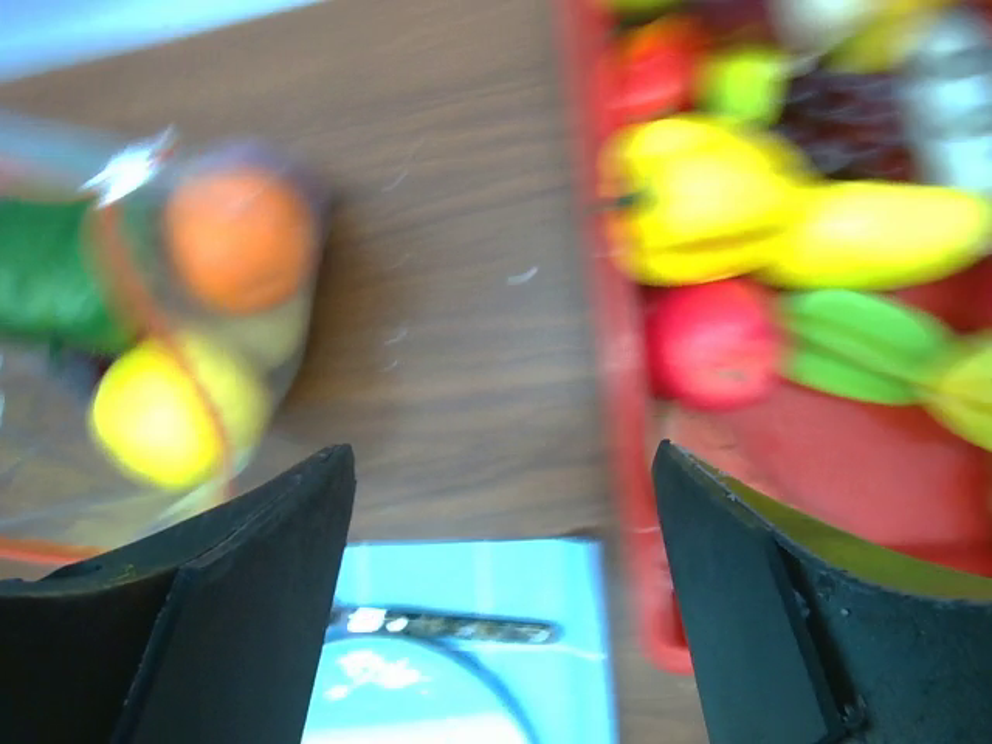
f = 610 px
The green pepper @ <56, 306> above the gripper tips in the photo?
Yes.

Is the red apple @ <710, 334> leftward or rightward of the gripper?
Right, I think.

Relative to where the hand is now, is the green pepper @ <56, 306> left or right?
From what I can see, left.

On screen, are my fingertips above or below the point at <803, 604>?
The fingertips appear above the point at <803, 604> in the image.

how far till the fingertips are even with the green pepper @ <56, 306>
4.1 inches forward.

